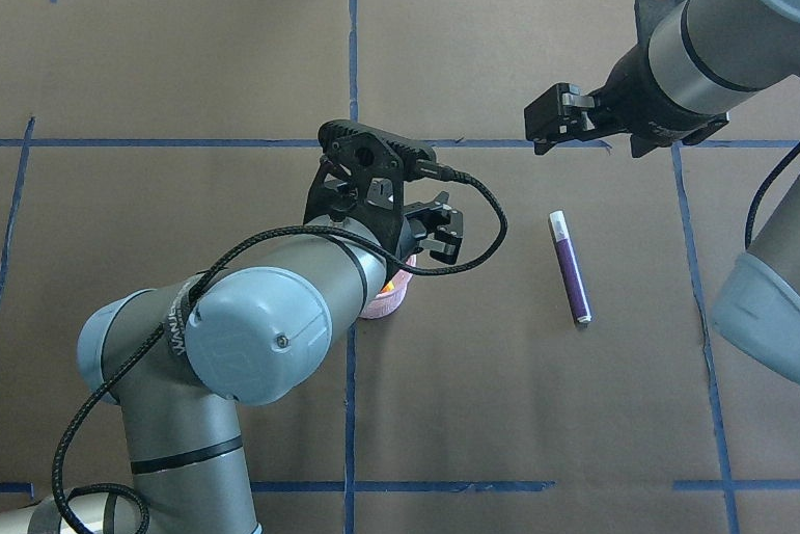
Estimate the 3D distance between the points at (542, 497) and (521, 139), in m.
0.417
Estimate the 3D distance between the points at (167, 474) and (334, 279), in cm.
16.4
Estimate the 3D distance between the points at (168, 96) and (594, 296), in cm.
57.6
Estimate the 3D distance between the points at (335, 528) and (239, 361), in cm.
39.8
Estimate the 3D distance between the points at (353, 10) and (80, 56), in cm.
35.9
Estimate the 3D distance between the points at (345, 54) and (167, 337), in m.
0.574
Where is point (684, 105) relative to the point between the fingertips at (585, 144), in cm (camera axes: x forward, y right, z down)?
-18.4, 0.9, -0.4
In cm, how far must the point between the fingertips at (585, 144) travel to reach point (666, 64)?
19.7
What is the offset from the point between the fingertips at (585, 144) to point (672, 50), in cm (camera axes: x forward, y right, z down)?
-20.5, -0.7, -3.4
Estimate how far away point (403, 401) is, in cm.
78.7
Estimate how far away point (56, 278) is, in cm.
82.8
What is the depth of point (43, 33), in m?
0.948
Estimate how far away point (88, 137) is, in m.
0.895
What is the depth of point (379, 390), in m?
0.793
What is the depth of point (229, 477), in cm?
47.9
